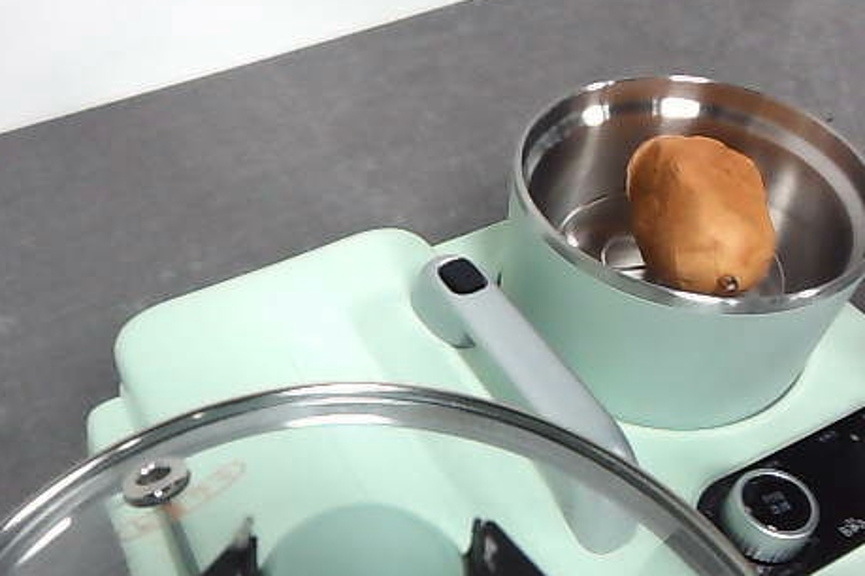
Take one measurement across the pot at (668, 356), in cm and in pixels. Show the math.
Physical size ≈ 16.1 cm
Edge pixels: (583, 88), (815, 343)
Size in pixels = √((815 - 583)² + (343 - 88)²) = 345 px
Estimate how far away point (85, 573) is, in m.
0.174
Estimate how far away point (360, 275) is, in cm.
42.5
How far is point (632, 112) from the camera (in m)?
0.432
